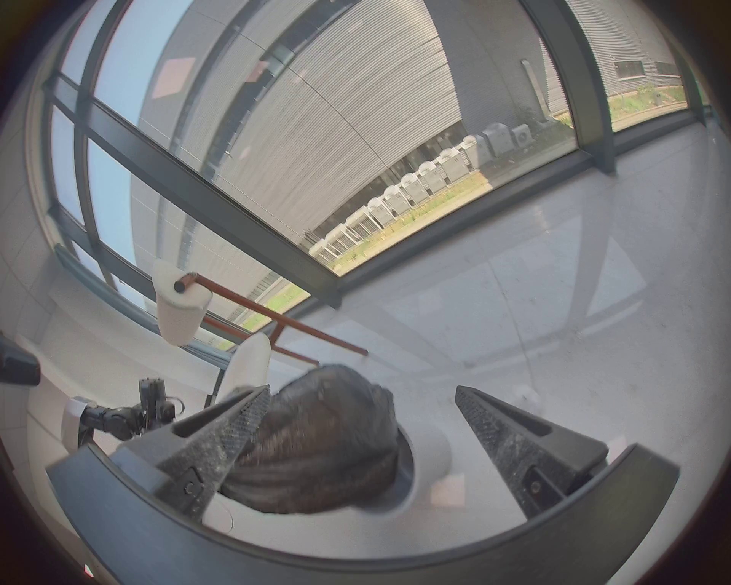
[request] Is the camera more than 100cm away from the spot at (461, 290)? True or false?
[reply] false
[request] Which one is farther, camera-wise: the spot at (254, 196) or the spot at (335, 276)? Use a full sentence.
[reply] When the spot at (254, 196) and the spot at (335, 276) are compared by camera distance, the farther is the spot at (335, 276).
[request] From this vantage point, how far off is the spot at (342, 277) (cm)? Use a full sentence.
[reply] As far as I can tell, the spot at (342, 277) is 105.2cm from the camera.
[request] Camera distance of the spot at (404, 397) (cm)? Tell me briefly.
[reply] The spot at (404, 397) appears at a camera distance of 55.6cm.
